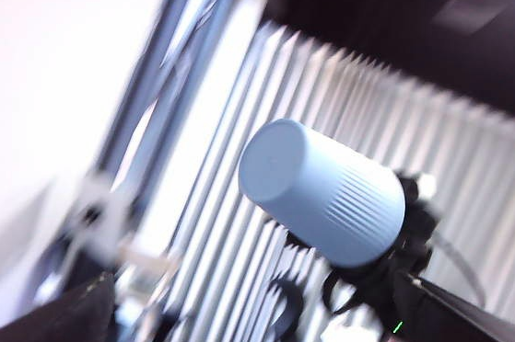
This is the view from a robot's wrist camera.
By how much, and which way, is the gripped cup located at column 321, row 191 off to the side of the gripper, in cm?
Answer:
6.7 right
20 cm forward along the gripper axis — would that still leave it short of the gripped cup located at column 321, row 191? Write 1 for yes and 0 for no.
Answer:
1
